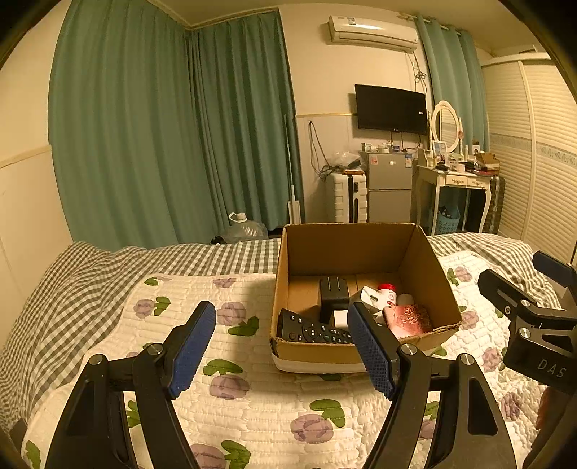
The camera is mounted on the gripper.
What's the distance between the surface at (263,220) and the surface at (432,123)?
Estimated: 202 cm.
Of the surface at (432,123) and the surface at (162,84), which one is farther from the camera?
the surface at (432,123)
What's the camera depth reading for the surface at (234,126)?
190 cm.
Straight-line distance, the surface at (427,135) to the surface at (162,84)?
Around 237 cm.
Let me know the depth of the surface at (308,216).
It's about 220 cm away.
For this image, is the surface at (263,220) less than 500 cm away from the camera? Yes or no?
Yes
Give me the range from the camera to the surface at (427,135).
Roughly 160 cm.
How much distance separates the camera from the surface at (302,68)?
Looks like 157 cm.
